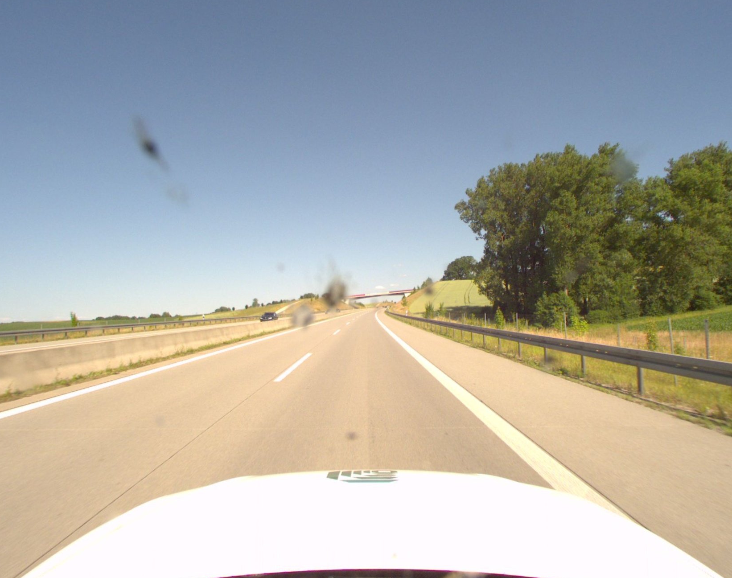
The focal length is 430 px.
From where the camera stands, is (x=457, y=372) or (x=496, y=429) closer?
(x=496, y=429)

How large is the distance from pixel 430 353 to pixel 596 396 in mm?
7703

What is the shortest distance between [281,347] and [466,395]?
11.6 metres

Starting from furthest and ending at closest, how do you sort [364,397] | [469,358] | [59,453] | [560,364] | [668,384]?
[469,358] > [560,364] > [668,384] > [364,397] > [59,453]

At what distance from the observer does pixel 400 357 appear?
1372 centimetres

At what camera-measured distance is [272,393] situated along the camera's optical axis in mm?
7792

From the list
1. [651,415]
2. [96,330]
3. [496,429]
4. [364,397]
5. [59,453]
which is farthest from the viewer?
[96,330]

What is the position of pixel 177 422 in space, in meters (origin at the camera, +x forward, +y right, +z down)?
(5.86, -2.62, 1.83)

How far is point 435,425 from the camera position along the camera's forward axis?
5616 mm

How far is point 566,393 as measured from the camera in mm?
7564

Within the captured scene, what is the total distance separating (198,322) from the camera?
161 feet

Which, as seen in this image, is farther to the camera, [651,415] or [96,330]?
[96,330]

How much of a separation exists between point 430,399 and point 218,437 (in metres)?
3.61

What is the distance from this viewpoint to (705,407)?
20.9 feet

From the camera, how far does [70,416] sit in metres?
6.27

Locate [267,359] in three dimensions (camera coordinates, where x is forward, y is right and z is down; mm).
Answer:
(13339, -3095, 2209)

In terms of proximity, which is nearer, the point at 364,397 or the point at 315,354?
the point at 364,397

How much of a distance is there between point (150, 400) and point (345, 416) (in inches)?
147

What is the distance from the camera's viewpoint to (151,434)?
208 inches

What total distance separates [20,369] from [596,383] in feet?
37.1

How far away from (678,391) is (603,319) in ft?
264

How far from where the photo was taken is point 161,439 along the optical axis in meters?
5.05

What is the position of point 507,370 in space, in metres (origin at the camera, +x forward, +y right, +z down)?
(10.49, 3.42, 1.97)
